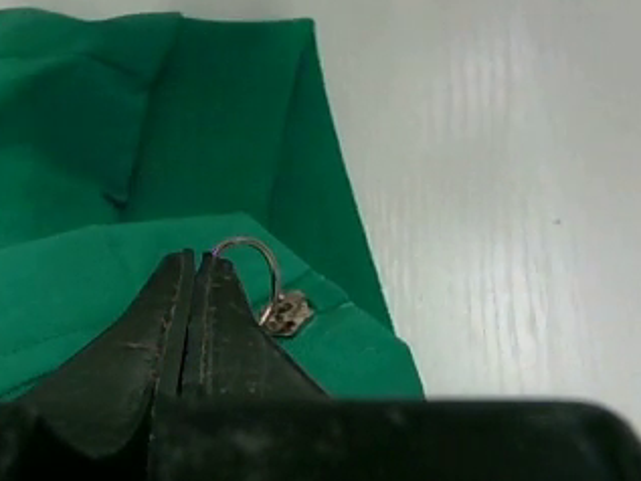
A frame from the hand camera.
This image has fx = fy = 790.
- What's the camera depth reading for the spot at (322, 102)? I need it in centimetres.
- About 25.5cm
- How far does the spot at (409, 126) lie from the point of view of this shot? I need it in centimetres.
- About 26.2cm
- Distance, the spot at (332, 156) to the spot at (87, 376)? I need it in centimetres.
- About 17.1cm
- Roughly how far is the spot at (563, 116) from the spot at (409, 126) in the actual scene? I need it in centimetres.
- About 5.3cm
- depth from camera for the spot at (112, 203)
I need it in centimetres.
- About 21.9cm
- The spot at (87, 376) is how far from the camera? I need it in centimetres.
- About 8.8cm
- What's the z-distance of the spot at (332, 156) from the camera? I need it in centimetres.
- About 25.1cm
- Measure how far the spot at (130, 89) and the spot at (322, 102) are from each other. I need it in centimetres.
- About 6.3cm
